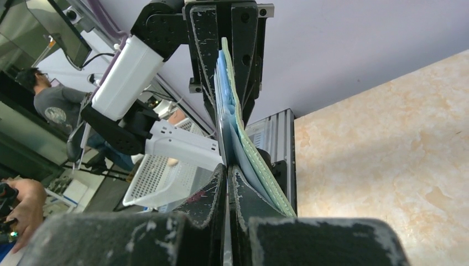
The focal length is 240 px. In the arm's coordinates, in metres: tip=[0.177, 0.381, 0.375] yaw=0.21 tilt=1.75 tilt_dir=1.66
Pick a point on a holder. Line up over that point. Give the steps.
Holder: at (244, 144)
Where the gripper would land: below the picture
Offset right in the picture ~ 0.022 m
Offset up in the picture ~ -0.008 m (measured parallel to the ground, though from here the point appears above the landing spot)
Picture right, in the arm's axes = (cos(yaw), sin(yaw)) = (cos(0.21), sin(0.21)) = (0.978, 0.208)
Picture up, in the arm's axes = (-sin(yaw), cos(yaw)) = (-0.208, 0.978)
Move = offset right * picture right + offset up * picture up = 0.022 * (0.978, 0.208) + (-0.008) * (-0.208, 0.978) = (0.023, -0.003) m
New position = tip + move = (0.177, 0.381) + (0.023, -0.003) = (0.200, 0.378) m
Length of the move = sqrt(0.023**2 + (-0.003)**2) = 0.023 m
Already lined up (within 0.02 m)? 0.023 >= 0.02, so no
